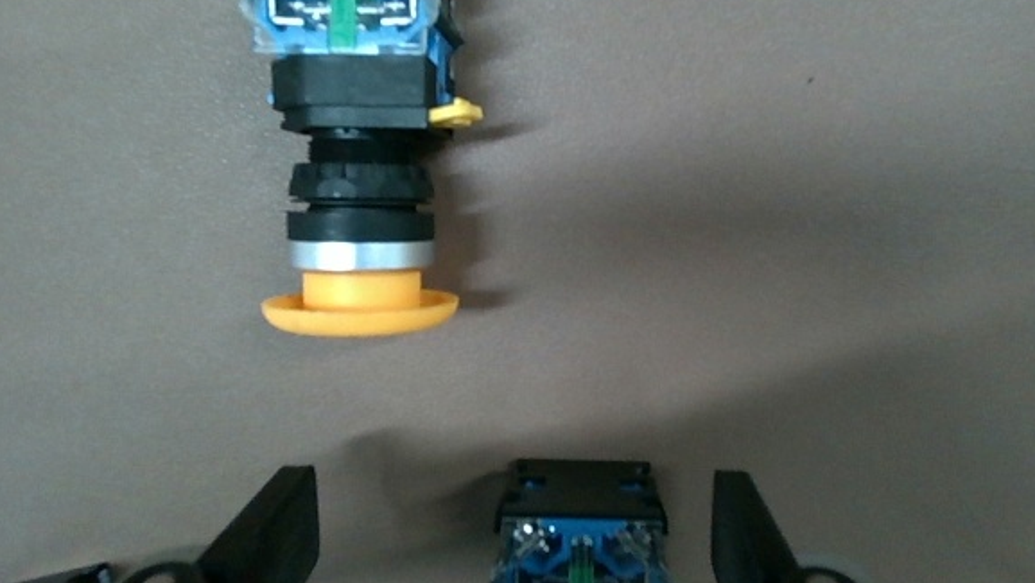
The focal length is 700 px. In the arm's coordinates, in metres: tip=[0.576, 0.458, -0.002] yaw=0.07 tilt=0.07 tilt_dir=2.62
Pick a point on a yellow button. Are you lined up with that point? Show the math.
Yellow button: at (578, 564)
Where the gripper would land: (522, 486)
Gap right in the picture ≈ 0.015 m
Gap up in the picture ≈ -0.006 m
Picture right, in the arm's axes = (cos(yaw), sin(yaw)) = (cos(0.07), sin(0.07)) = (0.998, 0.070)
Picture up, in the arm's axes = (-sin(yaw), cos(yaw)) = (-0.070, 0.998)
Move = gap right · picture right + gap up · picture up = 0.015 · (0.998, 0.070) + (-0.006) · (-0.070, 0.998) = (0.015, -0.005) m
New position = tip + move = (0.576, 0.458) + (0.015, -0.005) = (0.591, 0.453) m
Length of the move = √(0.015² + (-0.005)²) = 0.016 m
Lined up (within 0.02 m)? 0.016 < 0.02, so yes
